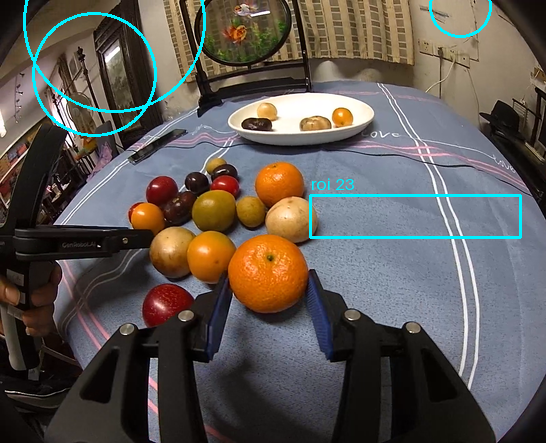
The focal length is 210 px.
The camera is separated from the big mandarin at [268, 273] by ten centimetres.
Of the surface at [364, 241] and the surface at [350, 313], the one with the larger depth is the surface at [364, 241].
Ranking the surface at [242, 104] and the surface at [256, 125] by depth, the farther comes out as the surface at [242, 104].
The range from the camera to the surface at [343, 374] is nine centimetres.
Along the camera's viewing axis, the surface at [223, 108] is fifty-four centimetres out.
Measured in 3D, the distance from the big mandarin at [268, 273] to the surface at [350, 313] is four centimetres.
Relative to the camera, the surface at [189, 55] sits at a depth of one hundred centimetres.
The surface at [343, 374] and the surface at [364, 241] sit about ten centimetres from each other.
